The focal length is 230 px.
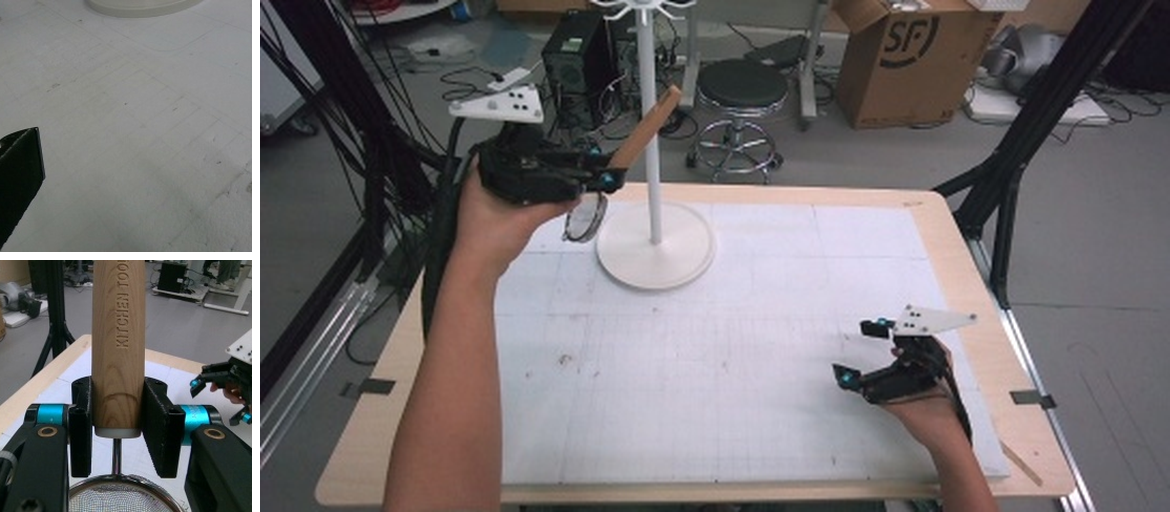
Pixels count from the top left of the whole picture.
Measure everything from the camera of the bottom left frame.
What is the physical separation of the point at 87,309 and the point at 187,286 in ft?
4.89

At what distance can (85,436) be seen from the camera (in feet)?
0.26

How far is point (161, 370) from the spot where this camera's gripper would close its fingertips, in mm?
562

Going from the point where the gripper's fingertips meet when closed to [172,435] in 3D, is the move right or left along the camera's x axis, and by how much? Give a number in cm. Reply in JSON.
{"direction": "right", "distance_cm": 2.1}

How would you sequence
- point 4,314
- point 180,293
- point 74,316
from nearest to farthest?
point 4,314, point 74,316, point 180,293

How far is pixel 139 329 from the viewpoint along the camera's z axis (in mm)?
98

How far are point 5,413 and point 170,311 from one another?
269.2 cm

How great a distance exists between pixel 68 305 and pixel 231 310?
2.01m

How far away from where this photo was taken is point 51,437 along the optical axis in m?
0.07

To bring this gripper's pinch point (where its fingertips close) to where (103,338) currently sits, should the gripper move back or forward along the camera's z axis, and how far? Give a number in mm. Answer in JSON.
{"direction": "back", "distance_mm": 18}

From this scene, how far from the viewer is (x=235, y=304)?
3006 mm

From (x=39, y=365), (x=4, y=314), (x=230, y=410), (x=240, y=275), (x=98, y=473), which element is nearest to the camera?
(x=98, y=473)

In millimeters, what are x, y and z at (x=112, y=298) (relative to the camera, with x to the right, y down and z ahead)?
(-6, -36, 94)

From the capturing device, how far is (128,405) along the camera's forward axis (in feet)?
0.32

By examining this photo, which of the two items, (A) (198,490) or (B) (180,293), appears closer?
(A) (198,490)

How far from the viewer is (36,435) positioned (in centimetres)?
6.7

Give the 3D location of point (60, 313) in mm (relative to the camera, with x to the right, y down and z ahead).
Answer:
(-400, -444, 1343)

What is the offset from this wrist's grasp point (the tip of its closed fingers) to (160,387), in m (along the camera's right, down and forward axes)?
(0.020, -0.007, -0.016)

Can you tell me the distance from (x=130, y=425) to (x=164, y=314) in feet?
9.36

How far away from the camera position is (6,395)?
1.42 meters

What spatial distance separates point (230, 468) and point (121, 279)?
7.8 cm

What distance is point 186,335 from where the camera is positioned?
2.39m

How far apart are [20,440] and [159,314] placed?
285.8cm

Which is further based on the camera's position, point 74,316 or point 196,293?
point 196,293

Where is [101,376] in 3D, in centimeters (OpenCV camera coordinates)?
(-1.1, -0.4, 9.7)

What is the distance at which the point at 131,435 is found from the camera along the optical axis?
0.324ft
